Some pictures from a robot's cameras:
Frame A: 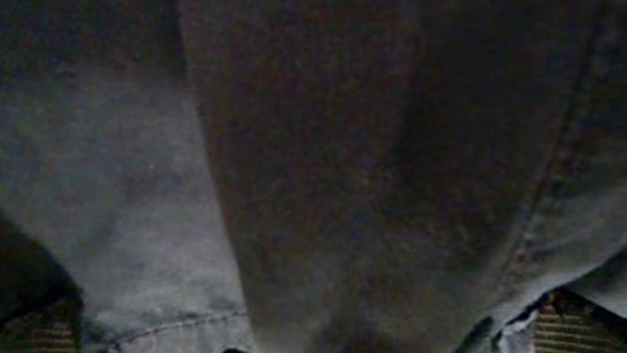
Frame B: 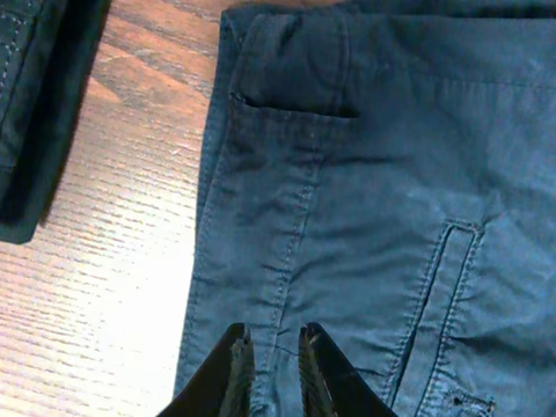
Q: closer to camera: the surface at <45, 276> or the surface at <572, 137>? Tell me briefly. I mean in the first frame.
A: That's the surface at <572, 137>.
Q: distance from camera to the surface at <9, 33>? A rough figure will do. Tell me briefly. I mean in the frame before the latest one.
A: 8 cm, roughly.
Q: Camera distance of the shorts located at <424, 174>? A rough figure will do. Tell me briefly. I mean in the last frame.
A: 16 cm, roughly.
